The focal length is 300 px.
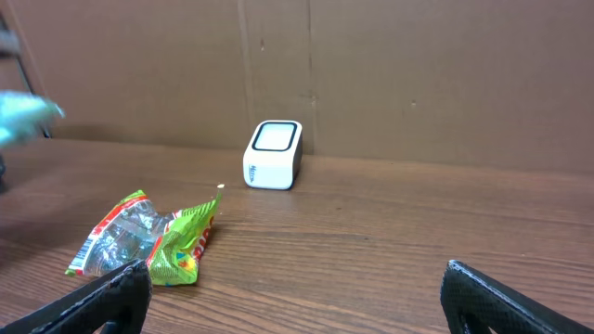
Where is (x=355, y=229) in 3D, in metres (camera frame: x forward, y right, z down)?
(0.415, 0.085, 0.088)

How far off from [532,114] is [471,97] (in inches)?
3.96

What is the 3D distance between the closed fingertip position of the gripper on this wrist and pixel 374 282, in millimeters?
268

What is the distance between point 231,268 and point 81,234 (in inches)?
9.95

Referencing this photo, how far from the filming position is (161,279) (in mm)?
325

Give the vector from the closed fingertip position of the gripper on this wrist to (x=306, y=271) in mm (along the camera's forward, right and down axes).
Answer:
(255, 15, 88)

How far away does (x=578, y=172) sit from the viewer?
0.52 m

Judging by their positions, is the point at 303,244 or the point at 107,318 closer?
the point at 107,318

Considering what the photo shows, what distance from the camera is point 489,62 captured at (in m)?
0.50

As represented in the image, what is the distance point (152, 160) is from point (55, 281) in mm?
363

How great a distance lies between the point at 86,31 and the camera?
72.3 cm

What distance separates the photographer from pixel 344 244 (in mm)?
388

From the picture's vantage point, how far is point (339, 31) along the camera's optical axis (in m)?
0.55

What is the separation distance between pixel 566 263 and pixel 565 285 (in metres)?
0.04

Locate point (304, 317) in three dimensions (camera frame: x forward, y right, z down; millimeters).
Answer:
(295, 10, 150)

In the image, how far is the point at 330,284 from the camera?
0.33 m

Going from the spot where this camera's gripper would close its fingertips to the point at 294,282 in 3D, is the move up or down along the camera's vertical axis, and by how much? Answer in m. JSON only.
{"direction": "down", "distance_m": 0.096}

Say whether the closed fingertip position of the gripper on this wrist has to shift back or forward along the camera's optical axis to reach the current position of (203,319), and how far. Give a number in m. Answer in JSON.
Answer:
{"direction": "forward", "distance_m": 0.204}

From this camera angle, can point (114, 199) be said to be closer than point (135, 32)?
Yes

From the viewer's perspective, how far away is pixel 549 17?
44.9cm

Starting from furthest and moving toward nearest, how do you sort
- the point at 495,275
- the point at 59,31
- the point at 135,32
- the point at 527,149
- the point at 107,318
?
the point at 59,31 → the point at 135,32 → the point at 527,149 → the point at 495,275 → the point at 107,318

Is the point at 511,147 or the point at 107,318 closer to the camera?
the point at 107,318

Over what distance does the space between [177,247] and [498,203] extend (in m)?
0.46

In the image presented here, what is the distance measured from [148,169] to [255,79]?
0.30 meters

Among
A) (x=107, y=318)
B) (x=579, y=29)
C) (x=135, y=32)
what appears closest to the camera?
(x=107, y=318)

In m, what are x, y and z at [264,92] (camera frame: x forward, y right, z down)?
(0.645, -0.065, -0.157)

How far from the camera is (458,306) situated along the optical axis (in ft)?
0.28
